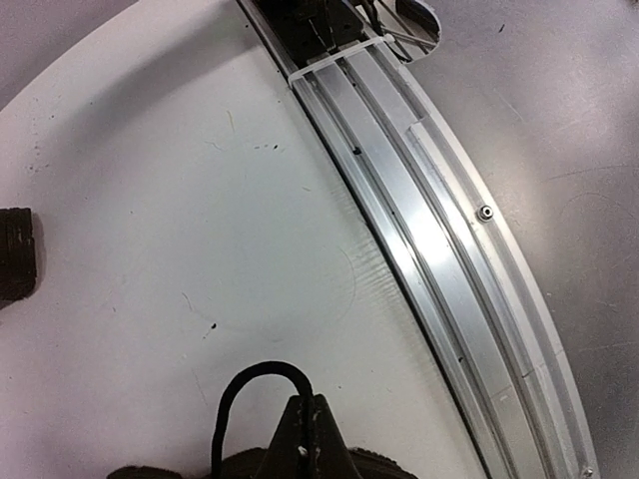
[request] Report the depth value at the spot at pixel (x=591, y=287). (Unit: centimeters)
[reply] ~20.2 cm
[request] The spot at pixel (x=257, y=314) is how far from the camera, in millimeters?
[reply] ~241 mm
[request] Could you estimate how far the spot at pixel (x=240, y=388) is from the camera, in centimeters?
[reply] ~23.2 cm
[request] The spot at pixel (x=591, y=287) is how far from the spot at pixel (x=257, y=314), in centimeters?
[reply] ~26.3 cm
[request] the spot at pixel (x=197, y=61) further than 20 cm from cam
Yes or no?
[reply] yes
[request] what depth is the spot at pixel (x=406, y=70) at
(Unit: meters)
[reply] ~0.250 m
